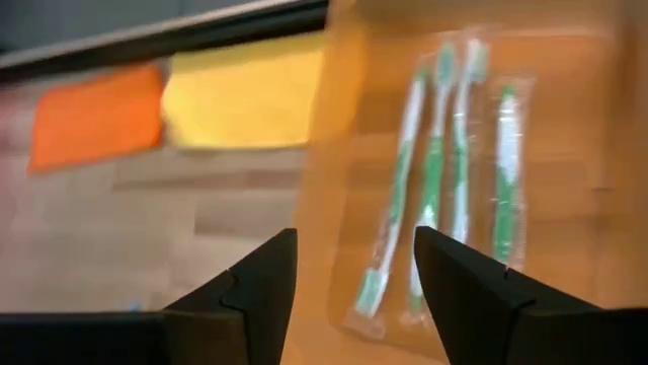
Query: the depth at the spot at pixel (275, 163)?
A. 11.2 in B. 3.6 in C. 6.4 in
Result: A.
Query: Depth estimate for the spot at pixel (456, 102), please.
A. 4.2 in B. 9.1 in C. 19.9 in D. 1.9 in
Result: B.
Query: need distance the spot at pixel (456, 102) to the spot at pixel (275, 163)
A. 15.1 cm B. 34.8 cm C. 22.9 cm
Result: A.
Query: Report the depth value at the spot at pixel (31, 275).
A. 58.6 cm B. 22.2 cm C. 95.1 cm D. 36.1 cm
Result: D.
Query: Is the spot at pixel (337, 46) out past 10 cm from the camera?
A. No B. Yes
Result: B.
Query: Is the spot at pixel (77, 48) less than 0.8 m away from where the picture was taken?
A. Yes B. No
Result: A.
